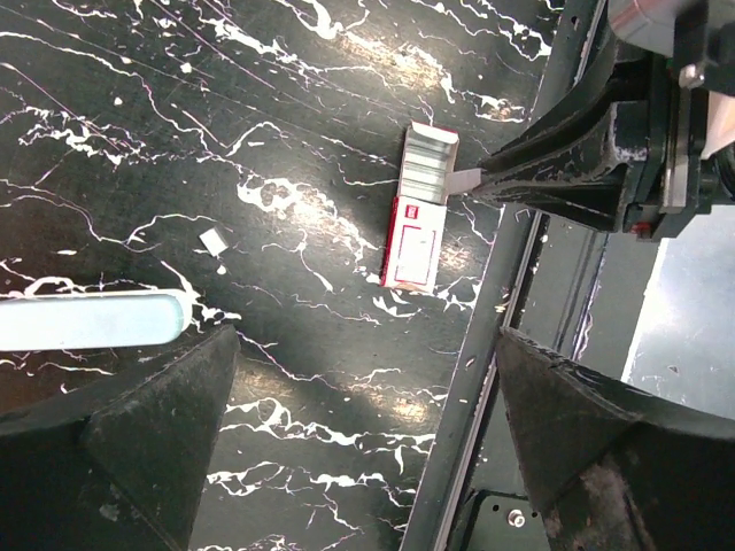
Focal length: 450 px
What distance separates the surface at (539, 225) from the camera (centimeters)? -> From the lens, the surface at (539, 225) is about 38.5 cm away.
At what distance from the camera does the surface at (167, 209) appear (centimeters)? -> From the lens, the surface at (167, 209) is about 29.8 cm away.
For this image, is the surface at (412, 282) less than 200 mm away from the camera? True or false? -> False
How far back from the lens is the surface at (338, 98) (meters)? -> Along the camera's viewing axis, the surface at (338, 98) is 0.324 m out.
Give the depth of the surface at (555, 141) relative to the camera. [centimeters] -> The surface at (555, 141) has a depth from the camera of 21.4 cm.
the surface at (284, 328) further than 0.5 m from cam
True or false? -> False
